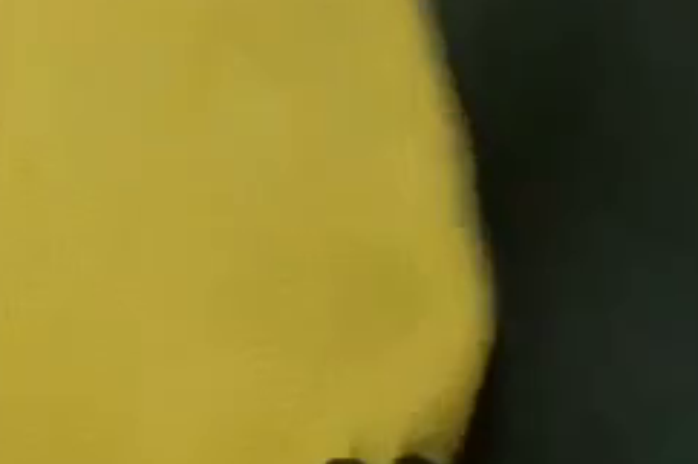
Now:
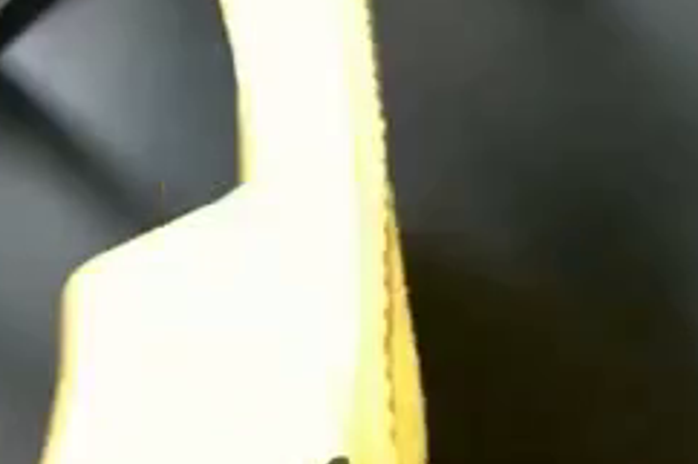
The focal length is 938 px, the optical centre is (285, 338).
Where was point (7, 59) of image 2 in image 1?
out of view
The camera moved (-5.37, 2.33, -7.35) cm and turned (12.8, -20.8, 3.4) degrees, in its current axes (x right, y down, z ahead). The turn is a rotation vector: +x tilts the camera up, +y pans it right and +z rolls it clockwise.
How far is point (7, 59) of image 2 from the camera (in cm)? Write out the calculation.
Same point in image 1: out of view, so can't triangulate
Depth by eye ≈ 55.1 cm
